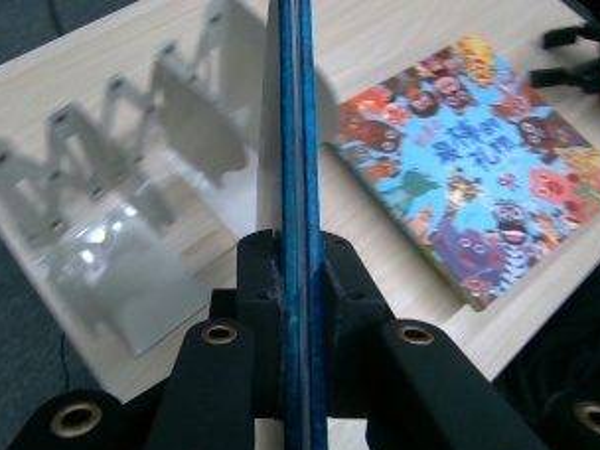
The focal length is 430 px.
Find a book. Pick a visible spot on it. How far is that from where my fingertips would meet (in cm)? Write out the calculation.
Where the fingertips would meet: pixel (289, 265), depth: about 11.4 cm
Book: pixel (484, 172), depth: about 46.4 cm
Forward = object depth - fingertip depth = 46.4 - 11.4 = 35.0 cm
Right of the fingertips: about 24.3 cm
Down from the fingertips: about -7.8 cm
Distance = sqrt(forward^2 + right^2 + down^2) = sqrt(35.0^2 + 24.3^2 + (-7.8)^2) = 43.3 cm
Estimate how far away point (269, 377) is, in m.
0.079
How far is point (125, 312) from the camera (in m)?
0.404
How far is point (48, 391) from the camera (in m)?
0.955
